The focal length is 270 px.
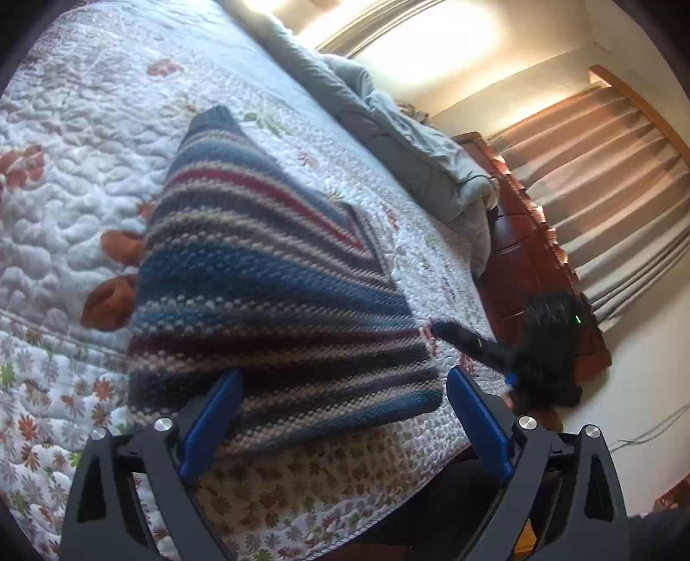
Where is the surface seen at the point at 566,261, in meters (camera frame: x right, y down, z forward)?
(1.182, -0.170, 1.041)

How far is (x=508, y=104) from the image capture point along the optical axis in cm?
143.8

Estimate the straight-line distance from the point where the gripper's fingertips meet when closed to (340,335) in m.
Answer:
0.045

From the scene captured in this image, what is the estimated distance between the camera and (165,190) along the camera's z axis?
0.389 feet

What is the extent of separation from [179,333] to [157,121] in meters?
0.251

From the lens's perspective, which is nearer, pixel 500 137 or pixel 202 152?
pixel 202 152

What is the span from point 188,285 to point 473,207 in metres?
1.247

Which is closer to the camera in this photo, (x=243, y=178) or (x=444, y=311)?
(x=243, y=178)

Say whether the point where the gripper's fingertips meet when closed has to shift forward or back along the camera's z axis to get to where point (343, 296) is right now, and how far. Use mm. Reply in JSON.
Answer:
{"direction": "forward", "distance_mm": 55}

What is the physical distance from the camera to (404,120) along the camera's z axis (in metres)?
0.918

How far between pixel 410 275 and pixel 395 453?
1.187 ft

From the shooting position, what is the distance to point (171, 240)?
0.335 feet

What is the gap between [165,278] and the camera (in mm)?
98

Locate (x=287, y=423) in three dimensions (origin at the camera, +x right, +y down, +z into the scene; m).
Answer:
(-0.031, 0.071, 0.132)

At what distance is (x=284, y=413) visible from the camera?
0.133 metres

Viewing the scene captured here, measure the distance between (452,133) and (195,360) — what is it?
230.1 centimetres

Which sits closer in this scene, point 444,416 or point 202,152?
point 202,152

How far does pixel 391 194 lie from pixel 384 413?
68.0cm

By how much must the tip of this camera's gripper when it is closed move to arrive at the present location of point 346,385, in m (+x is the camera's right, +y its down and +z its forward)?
(0.001, 0.028, 0.043)

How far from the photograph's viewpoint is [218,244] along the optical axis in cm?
11.4

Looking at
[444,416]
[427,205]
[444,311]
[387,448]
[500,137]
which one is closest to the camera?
[387,448]

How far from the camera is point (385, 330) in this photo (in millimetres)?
219

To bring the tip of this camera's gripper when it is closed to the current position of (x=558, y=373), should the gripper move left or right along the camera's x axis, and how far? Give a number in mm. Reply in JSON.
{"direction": "right", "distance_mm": 146}

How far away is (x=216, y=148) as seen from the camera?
0.457ft

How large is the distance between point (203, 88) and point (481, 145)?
6.146 ft

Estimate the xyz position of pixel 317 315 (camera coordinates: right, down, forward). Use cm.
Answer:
(-1.7, 1.3, 15.7)

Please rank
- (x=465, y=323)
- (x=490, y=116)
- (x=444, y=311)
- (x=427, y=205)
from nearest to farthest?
(x=444, y=311)
(x=465, y=323)
(x=427, y=205)
(x=490, y=116)
